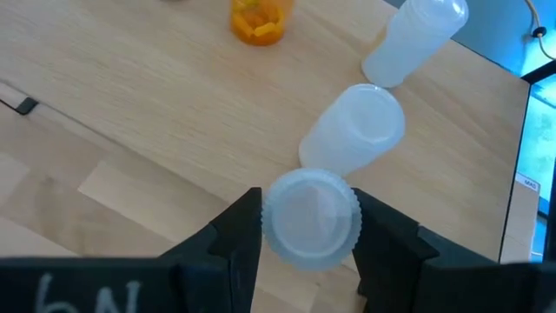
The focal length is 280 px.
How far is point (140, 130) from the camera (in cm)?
15.9
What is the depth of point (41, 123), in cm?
28.8
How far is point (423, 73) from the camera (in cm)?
20.6
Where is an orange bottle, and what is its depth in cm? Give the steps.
Pixel: (259, 16)
Endpoints: (231, 23), (285, 23)
Size in the image = 285 − 231 = 54 px
Physical size ≈ 3.5 cm
Distance = focal length × physical size / size in the image = 280 × 3.5 / 54 = 18.1 cm
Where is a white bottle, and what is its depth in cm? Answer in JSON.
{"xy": [427, 21], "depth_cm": 14.9}
